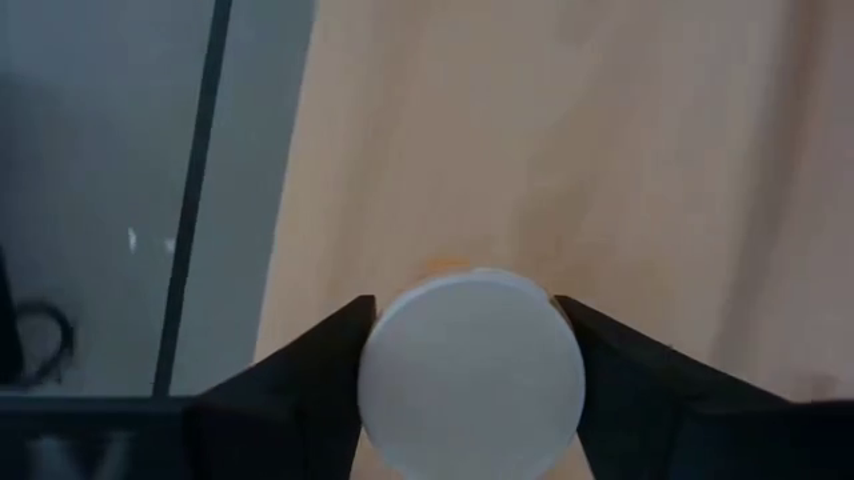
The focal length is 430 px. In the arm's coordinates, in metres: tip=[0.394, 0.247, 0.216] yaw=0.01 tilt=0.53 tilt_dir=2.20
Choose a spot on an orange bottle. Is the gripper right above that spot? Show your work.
Orange bottle: pixel (470, 380)
Where the gripper would land: (469, 319)
Offset right in the picture ≈ 0.007 m
Offset up in the picture ≈ -0.009 m
Picture right, in the arm's axes = (cos(yaw), sin(yaw)) = (cos(0.01), sin(0.01)) = (1.000, 0.010)
Picture up, in the arm's axes = (-sin(yaw), cos(yaw)) = (-0.010, 1.000)
Move = offset right * picture right + offset up * picture up = 0.007 * (1.000, 0.010) + (-0.009) * (-0.010, 1.000) = (0.007, -0.009) m
Target = tip + move = (0.394, 0.247) + (0.007, -0.009) = (0.401, 0.238) m
Length of the move = sqrt(0.007^2 + (-0.009)^2) = 0.011 m
Lined up (within 0.02 m)? 0.011 < 0.02, so yes
